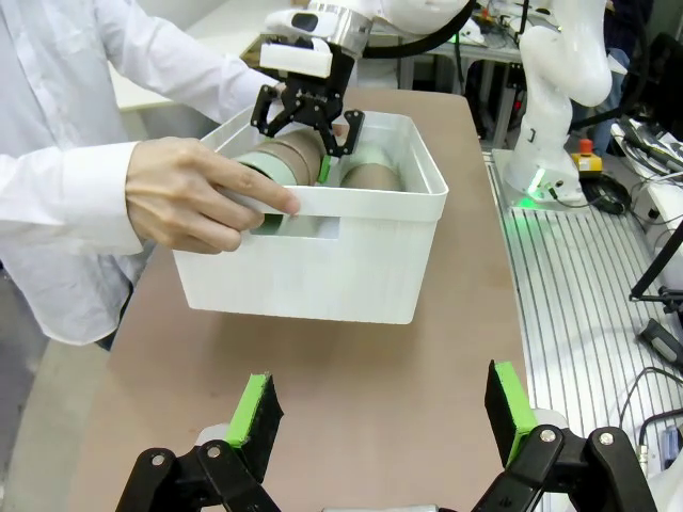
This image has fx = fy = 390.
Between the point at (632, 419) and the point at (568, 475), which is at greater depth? The point at (632, 419), it's more distant.
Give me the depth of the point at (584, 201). Somewhere near 88.6 centimeters.
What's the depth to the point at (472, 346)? Roughly 50.8 centimeters.
